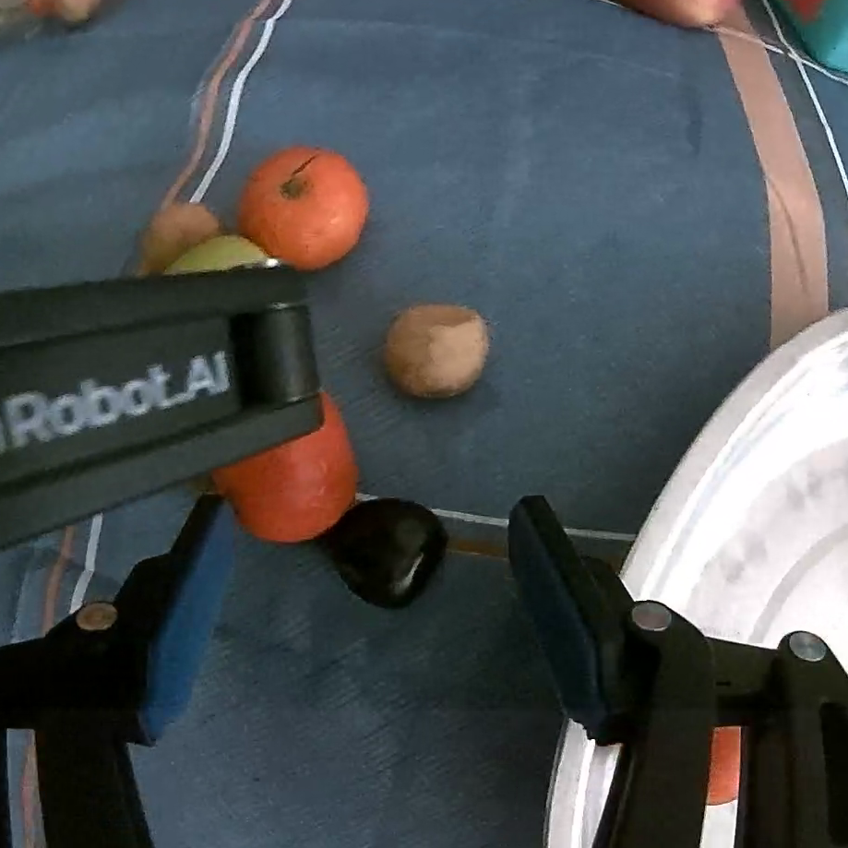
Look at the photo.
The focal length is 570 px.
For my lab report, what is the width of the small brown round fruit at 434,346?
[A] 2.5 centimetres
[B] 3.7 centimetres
[A] 2.5 centimetres
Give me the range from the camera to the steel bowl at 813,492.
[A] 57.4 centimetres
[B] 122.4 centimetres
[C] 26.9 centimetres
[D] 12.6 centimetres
[D] 12.6 centimetres
